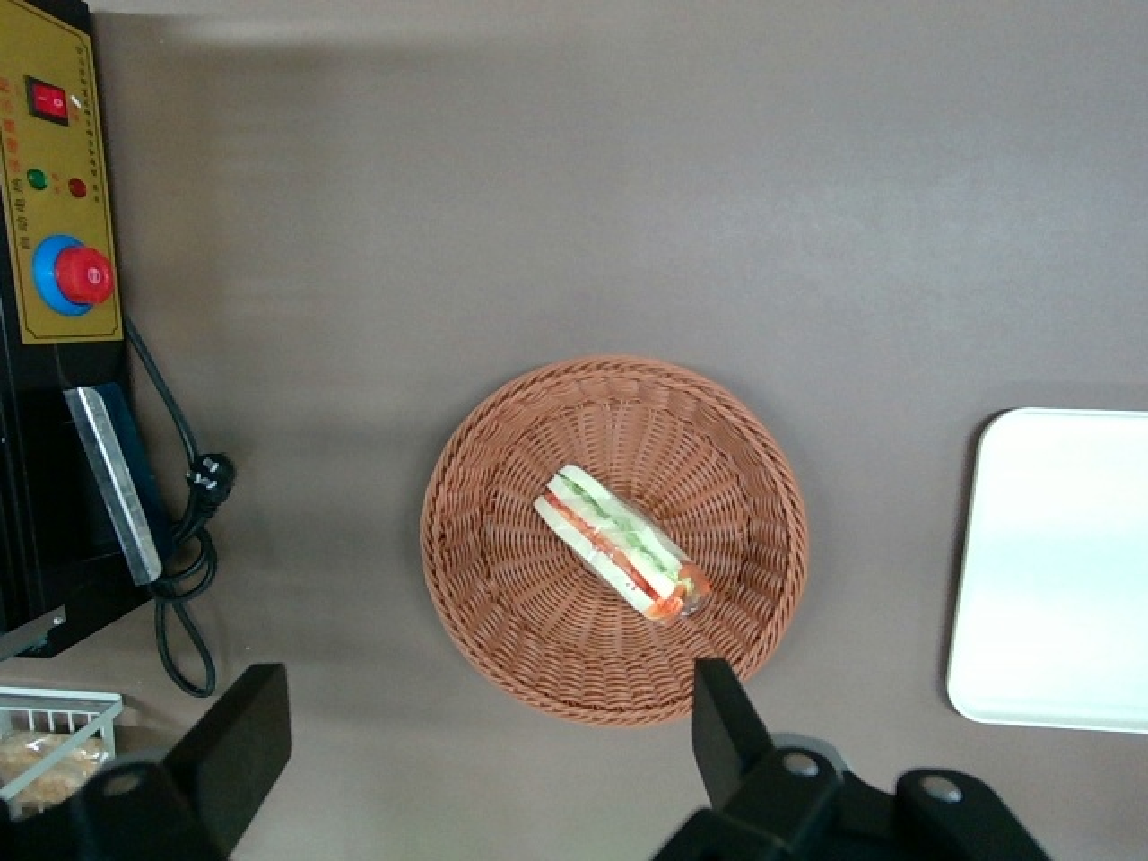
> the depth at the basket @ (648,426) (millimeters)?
554 millimeters
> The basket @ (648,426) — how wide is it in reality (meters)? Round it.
0.29 meters
